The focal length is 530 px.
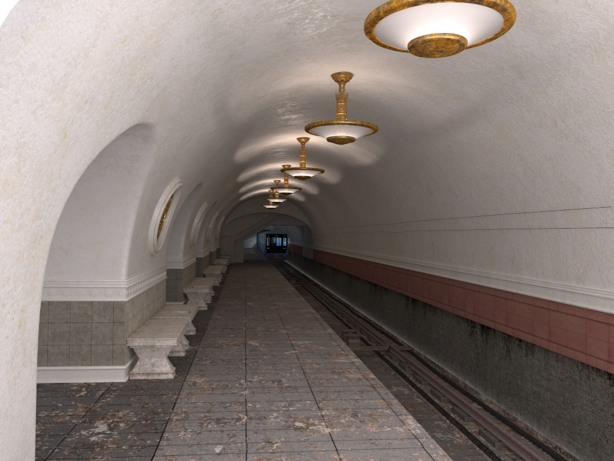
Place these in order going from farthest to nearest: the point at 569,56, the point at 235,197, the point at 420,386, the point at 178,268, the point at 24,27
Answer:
the point at 235,197 > the point at 178,268 > the point at 420,386 > the point at 569,56 > the point at 24,27

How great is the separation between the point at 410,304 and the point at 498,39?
30.3 ft

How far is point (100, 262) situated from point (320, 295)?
18225 mm

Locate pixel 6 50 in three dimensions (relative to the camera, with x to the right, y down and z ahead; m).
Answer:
(-1.32, -0.79, 2.33)

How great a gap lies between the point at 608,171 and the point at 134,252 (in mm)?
5611

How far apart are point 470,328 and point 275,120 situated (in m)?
5.32

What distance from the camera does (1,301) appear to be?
3122mm

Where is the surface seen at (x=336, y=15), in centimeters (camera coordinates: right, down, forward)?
(29, -210, 522)

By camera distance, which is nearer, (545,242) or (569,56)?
(569,56)

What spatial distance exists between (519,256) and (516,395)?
7.28 feet

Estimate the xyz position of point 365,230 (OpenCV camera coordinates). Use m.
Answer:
(1.96, -0.01, 17.86)

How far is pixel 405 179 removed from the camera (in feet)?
38.0

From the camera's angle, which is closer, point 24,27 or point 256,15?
point 24,27

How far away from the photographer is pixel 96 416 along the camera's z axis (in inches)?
205

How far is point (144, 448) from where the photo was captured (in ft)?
14.6

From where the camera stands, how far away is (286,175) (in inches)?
664

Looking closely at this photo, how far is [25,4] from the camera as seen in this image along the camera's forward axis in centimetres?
227

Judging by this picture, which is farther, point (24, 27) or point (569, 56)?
point (569, 56)

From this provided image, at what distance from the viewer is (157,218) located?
7.59m

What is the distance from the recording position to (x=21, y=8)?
2263 mm

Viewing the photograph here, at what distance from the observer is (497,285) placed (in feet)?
28.7

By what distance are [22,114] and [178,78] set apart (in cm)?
217

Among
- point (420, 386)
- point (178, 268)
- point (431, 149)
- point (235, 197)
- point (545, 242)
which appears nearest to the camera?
point (545, 242)
